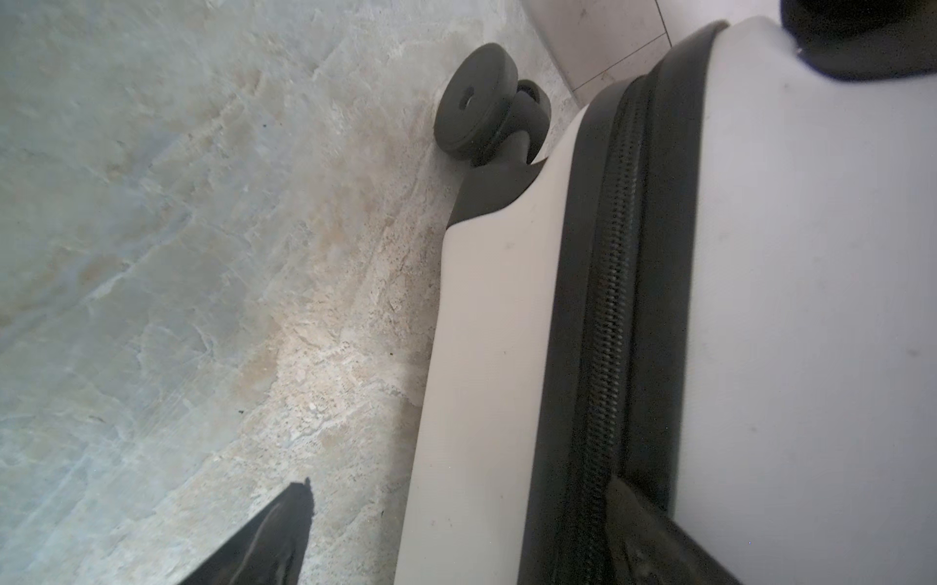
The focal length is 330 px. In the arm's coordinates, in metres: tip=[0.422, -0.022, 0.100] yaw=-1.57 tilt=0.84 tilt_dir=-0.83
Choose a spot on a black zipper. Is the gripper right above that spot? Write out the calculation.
Black zipper: at (614, 303)
Going straight down, the gripper lands at: (333, 429)
Error right in the image ~ 0.035 m
Error up in the image ~ 0.052 m
Image right, in the arm's axes = (cos(yaw), sin(yaw)) = (cos(-1.57), sin(-1.57)) = (0.001, -1.000)
Image up, in the arm's axes = (-sin(yaw), cos(yaw)) = (1.000, 0.001)
Move = error right * image right + error up * image up = 0.035 * (0.001, -1.000) + 0.052 * (1.000, 0.001) = (0.052, -0.035) m
New position = tip + move = (0.422, -0.022) + (0.052, -0.035) = (0.474, -0.057) m
Distance to move = sqrt(0.052**2 + (-0.035)**2) = 0.063 m
Lined up (within 0.02 m)? 0.063 >= 0.02, so no
